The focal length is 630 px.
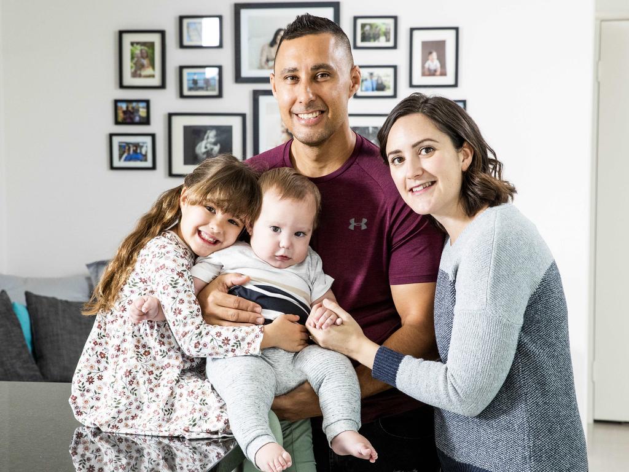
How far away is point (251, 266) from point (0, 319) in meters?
2.19

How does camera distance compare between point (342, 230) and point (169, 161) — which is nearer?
point (342, 230)

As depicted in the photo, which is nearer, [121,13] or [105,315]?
[105,315]

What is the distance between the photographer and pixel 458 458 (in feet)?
4.63

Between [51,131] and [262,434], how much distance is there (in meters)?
3.31

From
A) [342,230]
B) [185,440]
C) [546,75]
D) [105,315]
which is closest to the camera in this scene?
[185,440]

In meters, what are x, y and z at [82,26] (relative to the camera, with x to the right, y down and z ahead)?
(-1.44, -1.29, 3.88)

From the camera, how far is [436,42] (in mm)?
3727

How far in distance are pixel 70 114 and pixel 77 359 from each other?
1579mm

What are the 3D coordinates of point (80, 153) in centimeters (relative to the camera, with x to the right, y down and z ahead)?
(-147, -52, 394)

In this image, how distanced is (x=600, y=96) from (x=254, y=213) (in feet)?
11.1

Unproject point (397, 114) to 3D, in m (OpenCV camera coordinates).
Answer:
(0.20, -0.30, 1.52)

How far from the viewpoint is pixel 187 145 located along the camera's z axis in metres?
3.90

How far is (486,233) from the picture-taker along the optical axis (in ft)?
4.30

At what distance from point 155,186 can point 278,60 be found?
92.4 inches

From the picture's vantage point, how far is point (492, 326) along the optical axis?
1240 mm

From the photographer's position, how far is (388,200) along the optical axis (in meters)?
1.68

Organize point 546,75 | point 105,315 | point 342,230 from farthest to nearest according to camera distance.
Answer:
point 546,75
point 342,230
point 105,315

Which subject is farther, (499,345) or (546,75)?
(546,75)

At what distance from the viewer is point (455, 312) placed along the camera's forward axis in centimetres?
131

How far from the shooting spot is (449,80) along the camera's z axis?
3.74 meters

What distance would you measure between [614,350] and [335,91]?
3386mm

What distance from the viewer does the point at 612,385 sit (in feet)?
14.0
